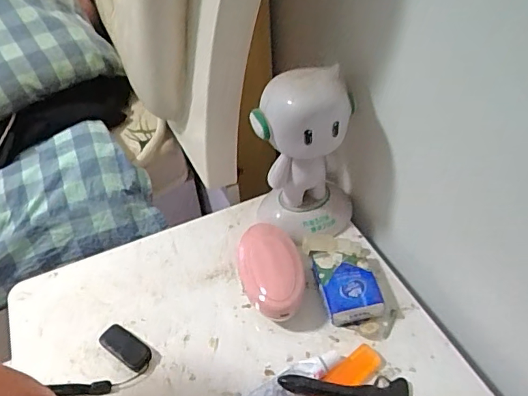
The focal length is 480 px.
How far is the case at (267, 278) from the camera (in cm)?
48.8
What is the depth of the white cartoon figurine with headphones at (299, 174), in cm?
50.6
